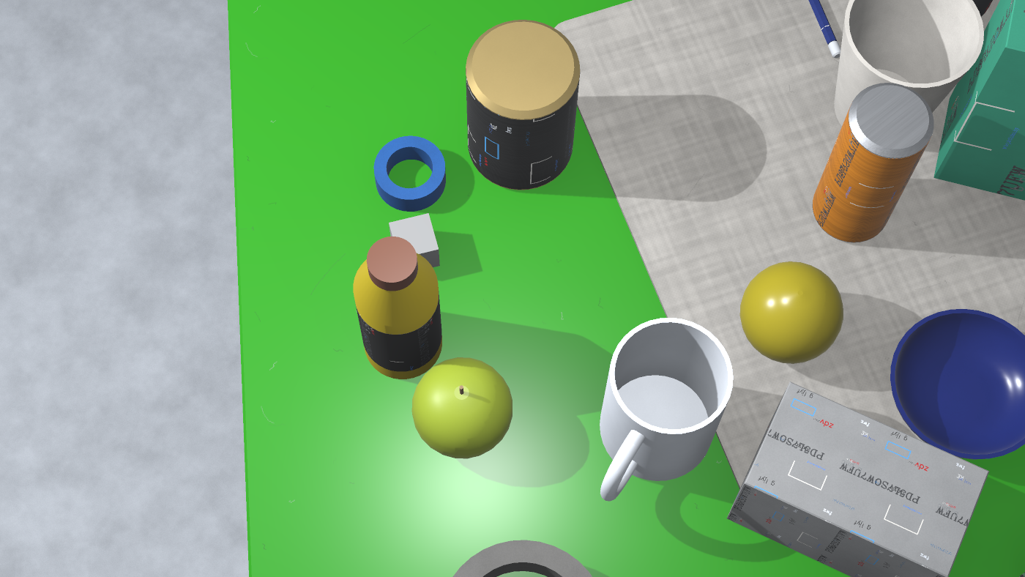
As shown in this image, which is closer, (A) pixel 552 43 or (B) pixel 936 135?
(A) pixel 552 43

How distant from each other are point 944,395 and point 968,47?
0.231 m

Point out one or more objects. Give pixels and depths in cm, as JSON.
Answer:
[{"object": "can", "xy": [872, 161], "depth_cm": 102.7}, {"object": "mug", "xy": [662, 394], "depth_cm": 108.9}]

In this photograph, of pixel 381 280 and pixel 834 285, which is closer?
pixel 381 280

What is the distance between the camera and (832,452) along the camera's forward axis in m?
0.993

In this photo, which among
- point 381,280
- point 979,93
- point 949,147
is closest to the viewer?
point 381,280

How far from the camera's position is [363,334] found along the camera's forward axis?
3.475 ft

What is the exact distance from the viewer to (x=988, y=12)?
121.0 cm

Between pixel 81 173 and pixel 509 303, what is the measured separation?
1050mm

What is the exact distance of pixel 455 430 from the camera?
1030mm

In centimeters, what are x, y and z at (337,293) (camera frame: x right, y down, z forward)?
(-11.9, 0.4, 112.1)

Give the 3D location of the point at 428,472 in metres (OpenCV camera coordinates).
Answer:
(-0.054, 0.119, 1.073)

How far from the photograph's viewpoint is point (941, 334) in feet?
3.604

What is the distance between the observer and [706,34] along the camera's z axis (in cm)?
120.0

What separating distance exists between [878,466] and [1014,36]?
0.272 meters

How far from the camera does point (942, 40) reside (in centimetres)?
112.9

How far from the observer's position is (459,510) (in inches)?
41.87

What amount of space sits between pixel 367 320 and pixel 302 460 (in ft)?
0.392
